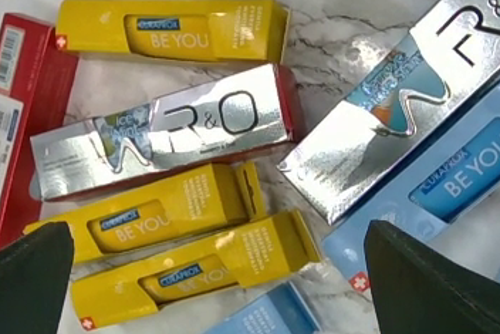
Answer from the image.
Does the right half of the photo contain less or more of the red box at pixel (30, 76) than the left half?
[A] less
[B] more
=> A
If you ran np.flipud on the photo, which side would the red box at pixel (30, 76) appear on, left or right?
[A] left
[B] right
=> A
